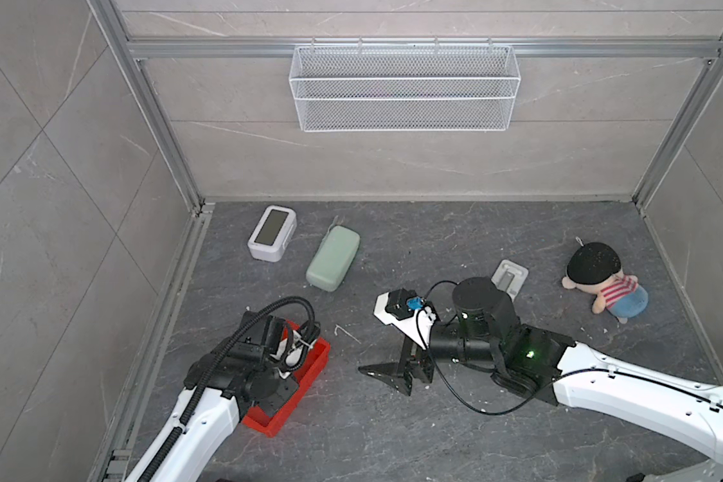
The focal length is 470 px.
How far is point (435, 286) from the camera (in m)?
0.616
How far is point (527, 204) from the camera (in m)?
1.231
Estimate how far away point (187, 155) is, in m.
1.165
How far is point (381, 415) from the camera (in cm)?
87.8
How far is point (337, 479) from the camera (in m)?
0.808
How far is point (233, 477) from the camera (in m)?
0.811
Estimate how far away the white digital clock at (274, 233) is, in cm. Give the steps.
Endpoints: (260, 260), (287, 206)
Physical span ≈ 14.7 cm
Span in pixels = √((287 − 260)² + (260 − 206)²) = 60 px
Distance from the camera = focal length × physical span ÷ span in pixels = 470 × 14.7 ÷ 60 = 115.2 cm
